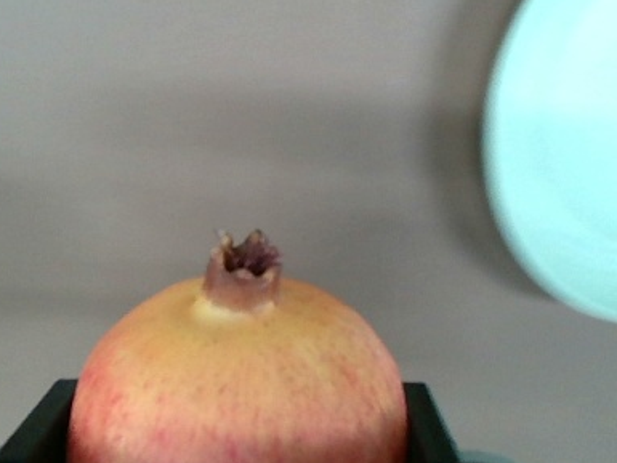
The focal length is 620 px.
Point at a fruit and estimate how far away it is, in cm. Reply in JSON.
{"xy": [239, 423], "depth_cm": 10.7}
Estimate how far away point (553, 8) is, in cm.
29.1
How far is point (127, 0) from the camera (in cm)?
26.7
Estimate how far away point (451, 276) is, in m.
0.33
